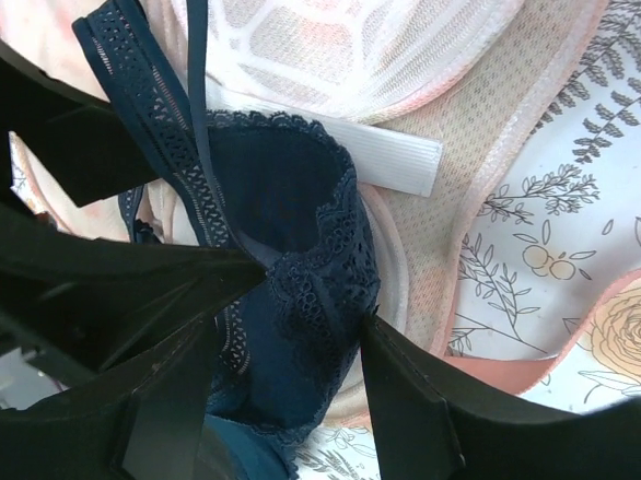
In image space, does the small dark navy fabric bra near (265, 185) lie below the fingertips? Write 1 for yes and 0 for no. 0
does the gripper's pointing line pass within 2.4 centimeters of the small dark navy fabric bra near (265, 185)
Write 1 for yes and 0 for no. 1
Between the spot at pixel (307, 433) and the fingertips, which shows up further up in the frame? the fingertips
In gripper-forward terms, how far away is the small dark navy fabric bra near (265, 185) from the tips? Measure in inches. 2.5
